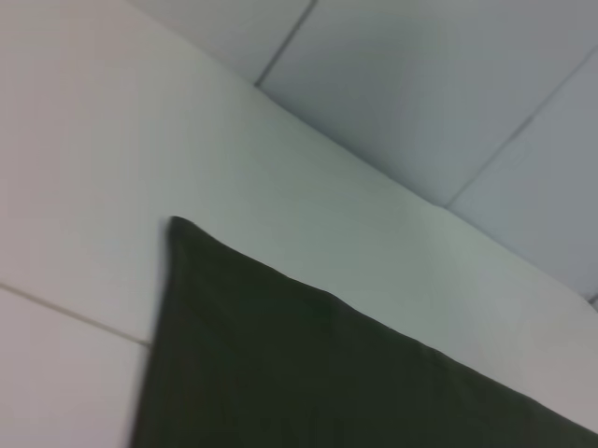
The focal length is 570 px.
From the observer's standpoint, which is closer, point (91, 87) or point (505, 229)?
point (91, 87)

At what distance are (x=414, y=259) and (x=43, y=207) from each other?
1.434 ft

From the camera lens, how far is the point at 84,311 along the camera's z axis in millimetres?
290

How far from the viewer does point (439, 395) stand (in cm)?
44.0

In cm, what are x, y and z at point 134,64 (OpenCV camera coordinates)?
(-16.2, -16.7, 58.5)

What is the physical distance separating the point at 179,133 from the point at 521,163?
0.613 metres

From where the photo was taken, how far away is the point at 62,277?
0.297 meters

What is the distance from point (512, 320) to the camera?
0.705m

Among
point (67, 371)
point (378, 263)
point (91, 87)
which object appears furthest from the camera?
point (378, 263)

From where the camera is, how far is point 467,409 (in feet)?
1.476

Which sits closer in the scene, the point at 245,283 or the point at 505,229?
the point at 245,283

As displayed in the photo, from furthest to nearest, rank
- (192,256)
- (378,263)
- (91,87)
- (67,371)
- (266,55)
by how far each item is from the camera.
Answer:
(266,55), (378,263), (91,87), (192,256), (67,371)

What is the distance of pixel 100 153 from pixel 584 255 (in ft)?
2.986

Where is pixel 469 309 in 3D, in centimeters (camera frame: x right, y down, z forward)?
(19.8, 9.2, 64.1)

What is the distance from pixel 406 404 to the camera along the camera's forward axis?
40.1cm

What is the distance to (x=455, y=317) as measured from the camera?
59.4 centimetres

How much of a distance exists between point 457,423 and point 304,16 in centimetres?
56.7

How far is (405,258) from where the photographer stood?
0.641 m

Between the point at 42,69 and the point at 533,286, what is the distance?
76.9 cm

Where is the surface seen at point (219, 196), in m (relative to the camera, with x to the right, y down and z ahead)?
(-0.062, -0.026, 0.478)

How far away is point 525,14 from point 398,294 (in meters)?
0.489

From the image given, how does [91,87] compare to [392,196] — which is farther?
[392,196]

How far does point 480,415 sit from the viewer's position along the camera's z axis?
1.492ft
